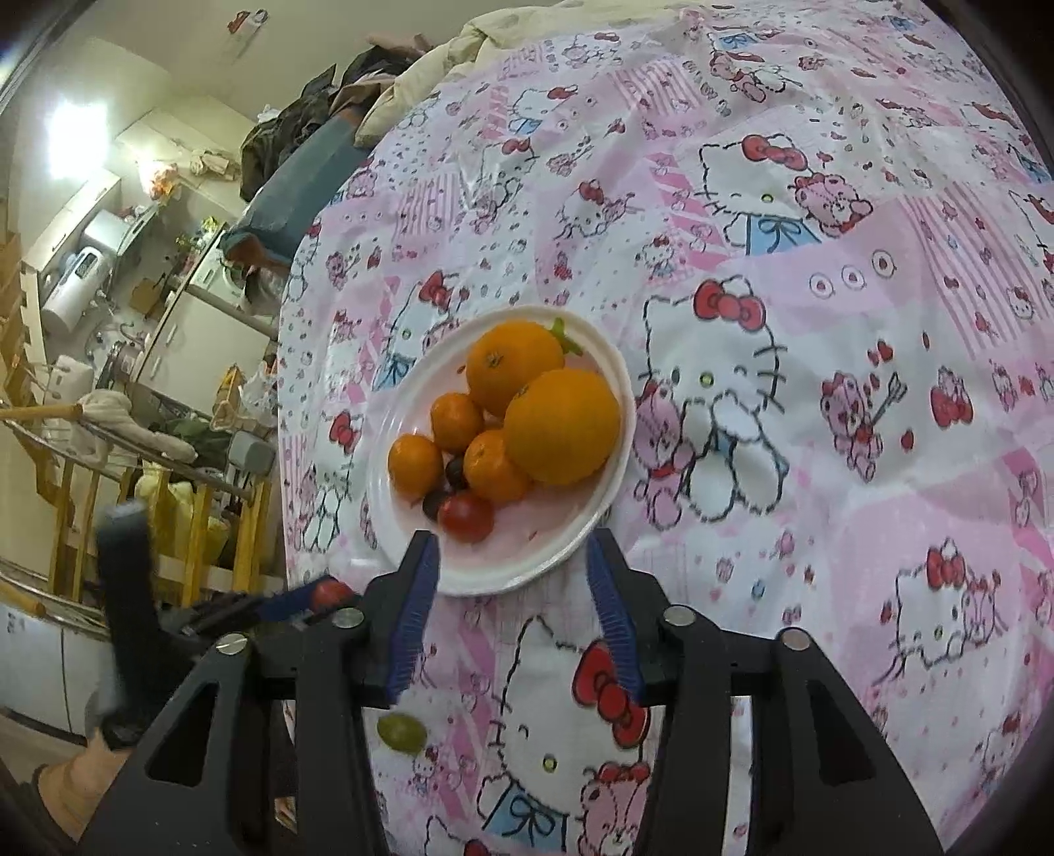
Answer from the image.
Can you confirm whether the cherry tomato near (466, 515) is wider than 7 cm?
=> No.
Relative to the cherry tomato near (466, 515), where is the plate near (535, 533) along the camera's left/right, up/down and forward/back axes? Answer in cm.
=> Right: 4.0 cm, down: 0.9 cm, back: 0.8 cm.
